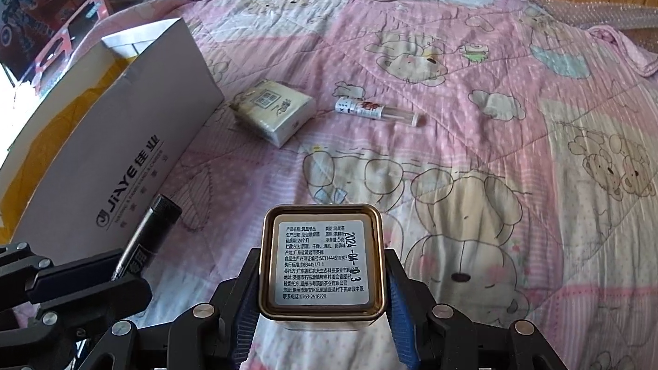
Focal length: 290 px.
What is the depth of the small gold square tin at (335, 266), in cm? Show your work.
Actual size ~ 4.7 cm
Edge pixels: (259, 268), (384, 265)
Apparent size = sqrt((384 - 259)**2 + (268 - 265)**2) = 125 px
Depth = focal length * actual size / apparent size = 290 * 4.7 / 125 = 10.9 cm
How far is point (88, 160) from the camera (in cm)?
18.5
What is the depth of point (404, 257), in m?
0.195
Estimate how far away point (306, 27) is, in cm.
39.8
